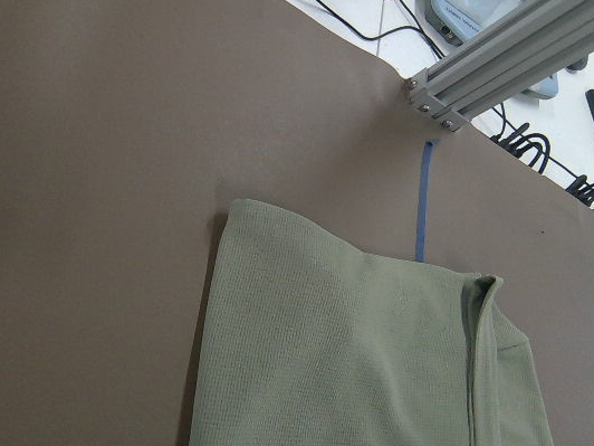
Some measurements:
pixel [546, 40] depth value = 41.6 centimetres
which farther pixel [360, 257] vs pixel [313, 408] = pixel [360, 257]
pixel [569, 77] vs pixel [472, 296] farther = pixel [569, 77]
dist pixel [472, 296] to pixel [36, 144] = 37.0 centimetres
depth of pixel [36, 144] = 29.6 centimetres
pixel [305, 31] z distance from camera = 45.8 centimetres
